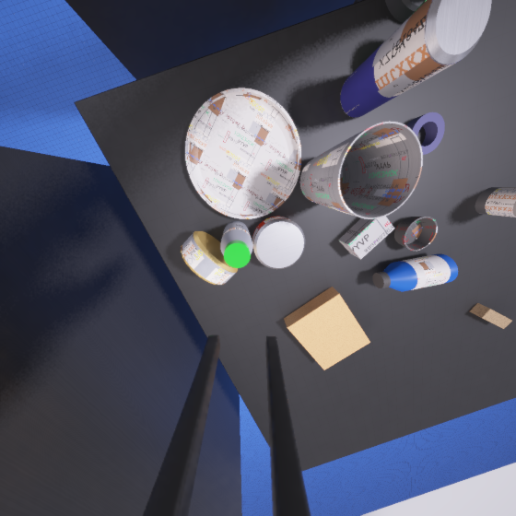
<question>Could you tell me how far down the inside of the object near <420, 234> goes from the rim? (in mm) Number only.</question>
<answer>22</answer>
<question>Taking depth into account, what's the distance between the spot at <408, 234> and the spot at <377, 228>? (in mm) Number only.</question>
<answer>97</answer>
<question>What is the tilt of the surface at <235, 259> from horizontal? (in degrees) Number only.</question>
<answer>0</answer>
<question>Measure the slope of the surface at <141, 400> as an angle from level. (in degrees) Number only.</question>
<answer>90</answer>
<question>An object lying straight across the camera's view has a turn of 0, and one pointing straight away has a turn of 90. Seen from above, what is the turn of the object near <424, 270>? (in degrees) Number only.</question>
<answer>9</answer>
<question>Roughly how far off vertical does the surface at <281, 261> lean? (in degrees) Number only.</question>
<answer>90</answer>
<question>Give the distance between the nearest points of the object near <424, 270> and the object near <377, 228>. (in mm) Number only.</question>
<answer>54</answer>
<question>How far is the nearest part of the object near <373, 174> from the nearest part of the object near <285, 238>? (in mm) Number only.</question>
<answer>42</answer>
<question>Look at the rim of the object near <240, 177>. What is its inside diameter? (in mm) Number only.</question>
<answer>158</answer>
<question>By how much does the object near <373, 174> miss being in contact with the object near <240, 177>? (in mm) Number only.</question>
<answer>7</answer>
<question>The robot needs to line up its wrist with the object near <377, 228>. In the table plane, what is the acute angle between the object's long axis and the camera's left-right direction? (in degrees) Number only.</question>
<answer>47</answer>
